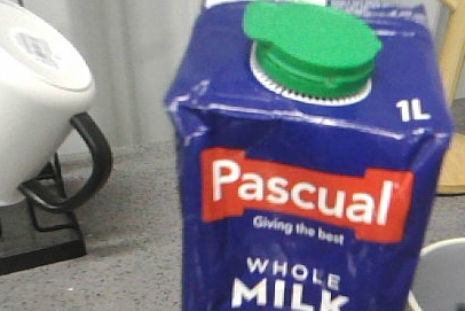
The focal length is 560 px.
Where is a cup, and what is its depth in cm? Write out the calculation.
Location: (5, 87)
Endpoints: (13, 4), (13, 202)
Size in pixels = 202 − 4 = 198 px
Real size ≈ 11.1 cm
Depth = focal length × real size / size in pixels = 560 × 11.1 / 198 = 31.4 cm
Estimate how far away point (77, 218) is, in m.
0.411
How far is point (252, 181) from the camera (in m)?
0.142
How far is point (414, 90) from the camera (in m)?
0.142
